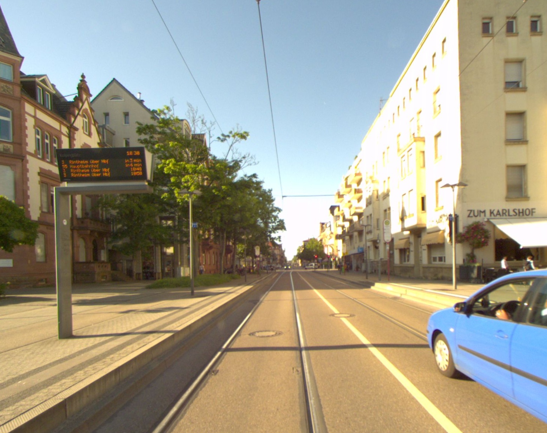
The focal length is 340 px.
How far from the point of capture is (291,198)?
796 inches

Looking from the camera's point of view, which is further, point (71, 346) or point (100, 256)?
point (100, 256)

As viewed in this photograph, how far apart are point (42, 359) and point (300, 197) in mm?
16028

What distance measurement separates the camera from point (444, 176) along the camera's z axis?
2366 centimetres

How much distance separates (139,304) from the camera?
44.0ft

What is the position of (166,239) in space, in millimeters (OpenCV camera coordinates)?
(-10323, 2405, 33726)

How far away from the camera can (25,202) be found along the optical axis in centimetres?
2505

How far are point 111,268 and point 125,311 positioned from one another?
896 inches

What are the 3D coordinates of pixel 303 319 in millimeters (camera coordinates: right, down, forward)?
(931, 3109, 9972)

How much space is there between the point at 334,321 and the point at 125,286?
67.6ft

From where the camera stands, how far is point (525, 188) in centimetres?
2112

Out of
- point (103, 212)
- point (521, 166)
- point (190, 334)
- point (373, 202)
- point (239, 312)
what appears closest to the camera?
point (190, 334)

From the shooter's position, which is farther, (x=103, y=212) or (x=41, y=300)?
(x=103, y=212)

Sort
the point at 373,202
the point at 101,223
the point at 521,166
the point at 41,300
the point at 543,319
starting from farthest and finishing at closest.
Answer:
the point at 373,202, the point at 101,223, the point at 521,166, the point at 41,300, the point at 543,319

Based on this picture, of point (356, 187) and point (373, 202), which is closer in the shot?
point (373, 202)

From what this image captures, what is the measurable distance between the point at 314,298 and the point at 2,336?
11.1m

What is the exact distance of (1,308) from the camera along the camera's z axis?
14379mm

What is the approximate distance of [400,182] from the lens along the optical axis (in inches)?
1205

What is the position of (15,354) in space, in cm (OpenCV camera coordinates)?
(-450, 241, 589)

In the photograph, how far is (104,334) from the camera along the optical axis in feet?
23.9

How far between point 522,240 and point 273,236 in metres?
46.9

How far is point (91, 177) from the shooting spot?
6486 millimetres

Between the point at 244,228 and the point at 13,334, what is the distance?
29.5m
